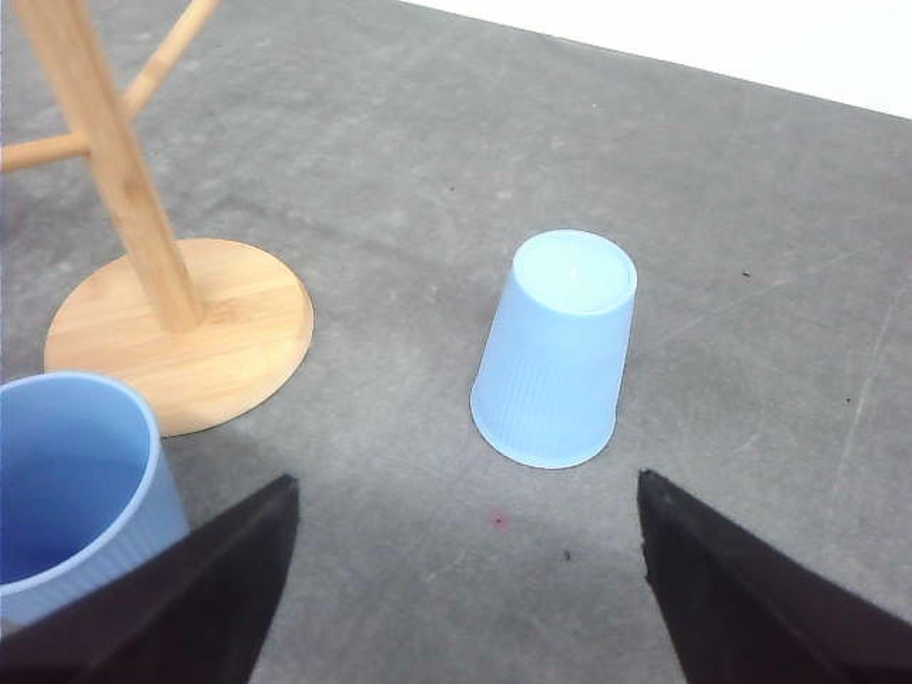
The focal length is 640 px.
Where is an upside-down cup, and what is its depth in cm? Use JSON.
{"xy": [556, 358], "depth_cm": 29.4}
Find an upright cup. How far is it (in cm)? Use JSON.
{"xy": [71, 486], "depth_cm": 27.2}
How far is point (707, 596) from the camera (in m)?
0.10
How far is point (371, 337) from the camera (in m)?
0.40
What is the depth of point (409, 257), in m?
0.45
